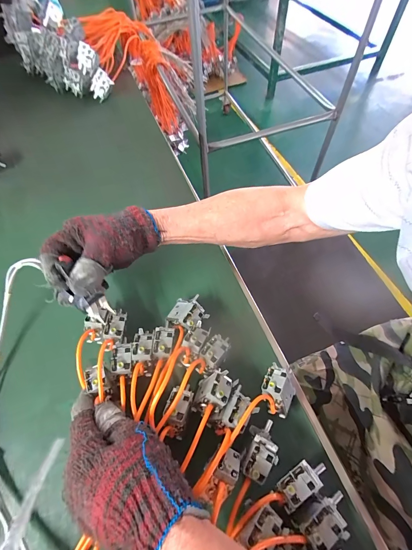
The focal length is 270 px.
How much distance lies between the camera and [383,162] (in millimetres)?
253

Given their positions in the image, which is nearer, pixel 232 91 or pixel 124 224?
pixel 124 224

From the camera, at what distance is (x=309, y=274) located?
1.212 m

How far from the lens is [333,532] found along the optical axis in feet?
0.795

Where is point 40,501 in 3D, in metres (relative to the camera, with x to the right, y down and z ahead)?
(-0.181, 0.247, 0.296)

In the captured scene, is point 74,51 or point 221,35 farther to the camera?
point 221,35

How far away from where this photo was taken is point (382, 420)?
34.9cm

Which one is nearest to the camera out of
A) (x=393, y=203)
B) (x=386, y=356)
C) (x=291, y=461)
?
(x=393, y=203)

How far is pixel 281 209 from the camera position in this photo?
37.0 centimetres

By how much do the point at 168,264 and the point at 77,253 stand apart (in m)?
0.136

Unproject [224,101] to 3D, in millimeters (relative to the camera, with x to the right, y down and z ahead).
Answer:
(119, -1145, 1790)

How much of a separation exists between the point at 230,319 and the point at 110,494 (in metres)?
0.249

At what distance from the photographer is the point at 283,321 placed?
1.195 metres

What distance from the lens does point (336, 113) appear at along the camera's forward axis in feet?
3.151

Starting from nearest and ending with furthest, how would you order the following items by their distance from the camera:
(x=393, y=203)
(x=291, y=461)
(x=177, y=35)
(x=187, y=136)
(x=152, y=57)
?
(x=393, y=203) < (x=291, y=461) < (x=152, y=57) < (x=187, y=136) < (x=177, y=35)

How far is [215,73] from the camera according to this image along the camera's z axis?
207.6cm

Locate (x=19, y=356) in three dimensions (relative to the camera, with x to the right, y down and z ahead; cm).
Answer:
(-25.7, 11.2, 37.3)

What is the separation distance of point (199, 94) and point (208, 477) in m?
0.853

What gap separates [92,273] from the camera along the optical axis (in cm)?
30.5

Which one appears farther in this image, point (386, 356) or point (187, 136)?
point (187, 136)

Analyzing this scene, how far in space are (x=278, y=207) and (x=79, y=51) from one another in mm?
650

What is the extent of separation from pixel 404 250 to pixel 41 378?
0.469 meters

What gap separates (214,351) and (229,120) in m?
1.911
